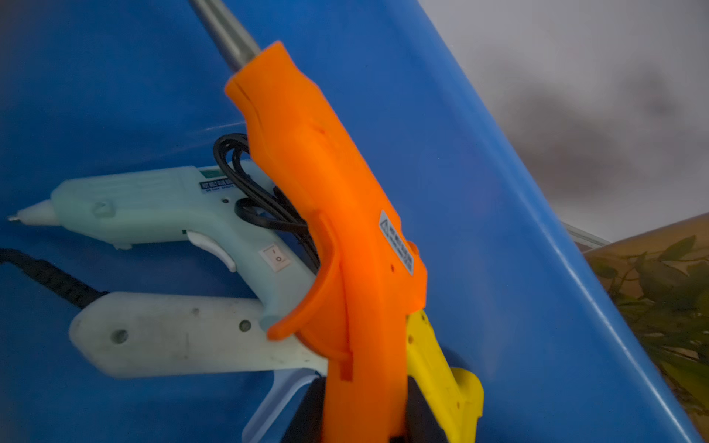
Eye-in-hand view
Prompt: How far is the spot at x=509, y=333 from me, looking through this camera?
Response: 14.9 centimeters.

Prompt: How far is the spot at x=335, y=230 from me, looking through this camera?
Response: 6.8 centimeters.

Prompt: How far is the spot at x=110, y=242 from me, looking through this camera?
Response: 12.4 centimeters.

Prompt: How far is the spot at x=460, y=252 from me, looking through this camera?
Response: 14.7 centimeters.

